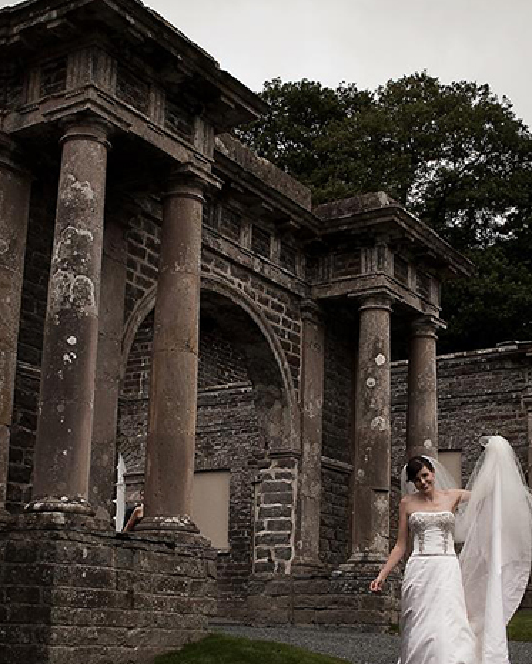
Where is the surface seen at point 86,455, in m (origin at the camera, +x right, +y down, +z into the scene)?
(-1.63, 1.12, 9.82)

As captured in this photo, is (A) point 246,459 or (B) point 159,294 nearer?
(B) point 159,294

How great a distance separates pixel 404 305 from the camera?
1730 centimetres

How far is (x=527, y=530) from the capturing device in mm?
8093

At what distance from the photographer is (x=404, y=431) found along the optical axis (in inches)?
844

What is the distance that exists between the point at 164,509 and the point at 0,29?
5.05 m

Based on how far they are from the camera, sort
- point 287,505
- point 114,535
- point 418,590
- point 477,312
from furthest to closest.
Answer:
point 477,312, point 287,505, point 114,535, point 418,590

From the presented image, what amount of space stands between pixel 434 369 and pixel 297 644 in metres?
7.22

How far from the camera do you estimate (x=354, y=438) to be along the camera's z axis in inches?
686

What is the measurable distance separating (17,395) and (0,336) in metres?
0.64

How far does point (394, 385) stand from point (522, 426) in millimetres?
2640

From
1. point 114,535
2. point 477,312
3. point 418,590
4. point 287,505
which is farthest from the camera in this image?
point 477,312

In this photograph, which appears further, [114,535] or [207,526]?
[207,526]

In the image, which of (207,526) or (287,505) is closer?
(287,505)

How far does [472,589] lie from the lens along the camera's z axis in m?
8.12

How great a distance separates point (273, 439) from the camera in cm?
1646

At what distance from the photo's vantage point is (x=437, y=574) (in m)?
7.90

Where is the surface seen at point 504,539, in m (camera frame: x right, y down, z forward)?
(1.78, 1.55, 8.09)

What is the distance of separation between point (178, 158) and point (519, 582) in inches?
231

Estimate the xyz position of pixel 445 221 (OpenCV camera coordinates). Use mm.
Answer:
(5518, -3380, 33870)

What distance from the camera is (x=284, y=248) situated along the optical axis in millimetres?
16462

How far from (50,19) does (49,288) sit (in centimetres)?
258

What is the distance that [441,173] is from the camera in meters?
34.2
